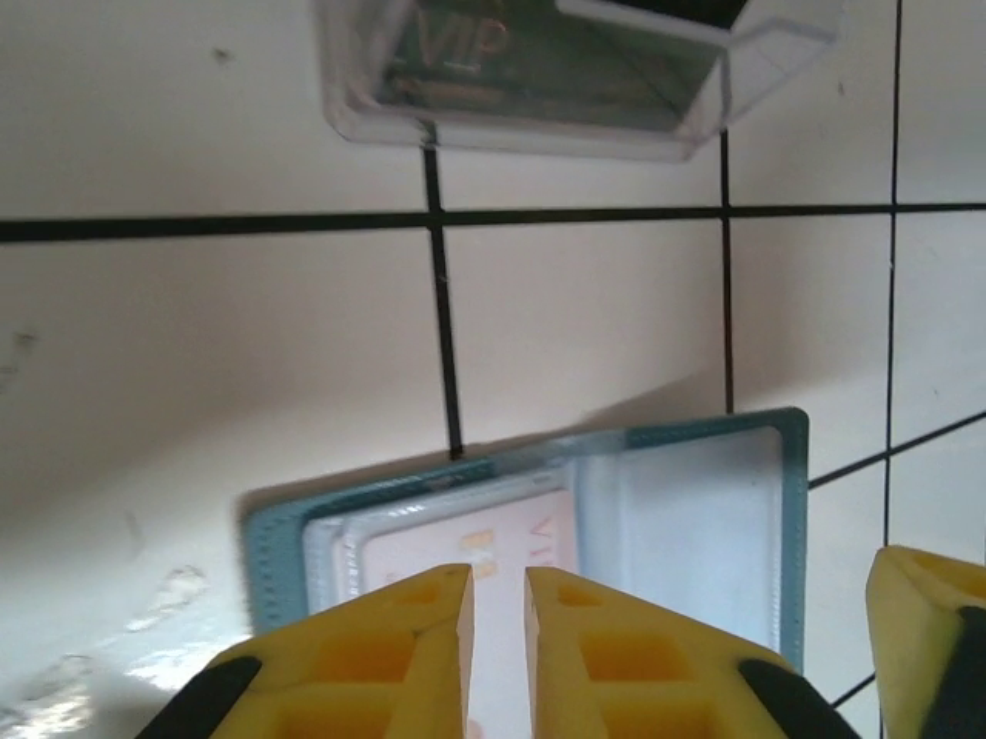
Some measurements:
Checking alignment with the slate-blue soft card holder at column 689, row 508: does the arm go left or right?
right
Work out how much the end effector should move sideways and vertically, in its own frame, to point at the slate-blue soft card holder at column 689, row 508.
right by 5.5 cm, down by 4.0 cm
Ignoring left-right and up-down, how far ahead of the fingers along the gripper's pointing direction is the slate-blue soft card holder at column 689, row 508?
7.0 cm
